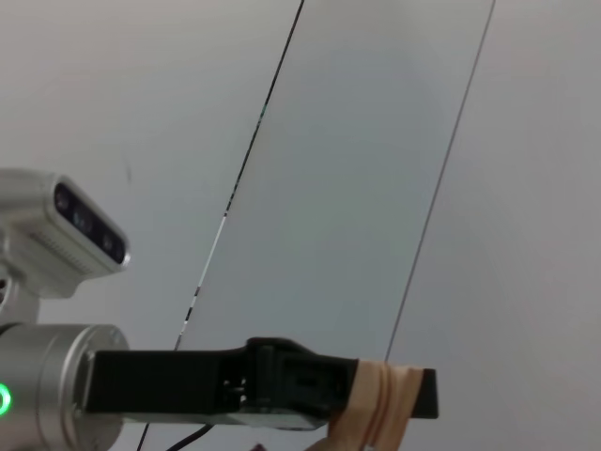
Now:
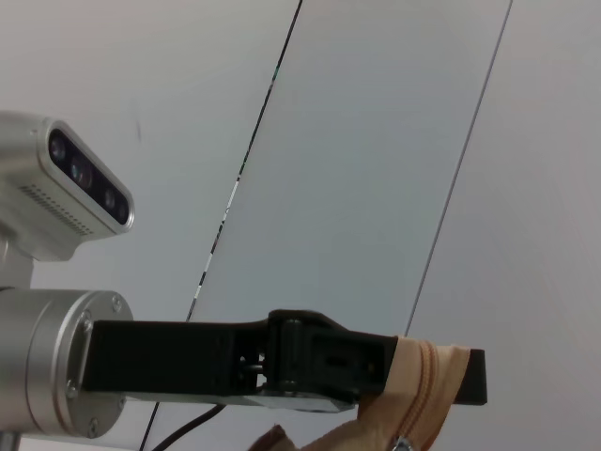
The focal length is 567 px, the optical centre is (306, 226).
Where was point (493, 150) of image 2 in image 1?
[461, 190]
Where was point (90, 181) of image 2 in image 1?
[90, 227]
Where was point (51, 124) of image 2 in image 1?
[56, 179]
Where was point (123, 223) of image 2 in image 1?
[120, 262]
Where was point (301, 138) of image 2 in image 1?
[286, 175]
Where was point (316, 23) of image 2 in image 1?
[300, 68]
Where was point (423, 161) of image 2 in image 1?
[398, 199]
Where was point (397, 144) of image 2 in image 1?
[375, 182]
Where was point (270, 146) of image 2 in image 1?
[257, 182]
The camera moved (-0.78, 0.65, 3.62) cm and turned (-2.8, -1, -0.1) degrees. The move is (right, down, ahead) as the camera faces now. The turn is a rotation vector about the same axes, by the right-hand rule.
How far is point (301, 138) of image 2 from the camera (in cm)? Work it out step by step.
Match in image 1: (286, 175)
Lens distortion: small
With the camera's turn undone = (286, 175) rotated by (2.8, 1, 0.1) degrees = (296, 147)
Shift in y = 147 - 138 = 9 px, too small to triangulate
Depth ≈ 77.9 cm
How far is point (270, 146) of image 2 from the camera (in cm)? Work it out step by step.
Match in image 1: (257, 182)
Lens distortion: small
With the camera's turn undone = (257, 182) rotated by (2.8, 1, 0.1) degrees = (267, 154)
Shift in y = 154 - 146 = 8 px, too small to triangulate
Depth ≈ 83.1 cm
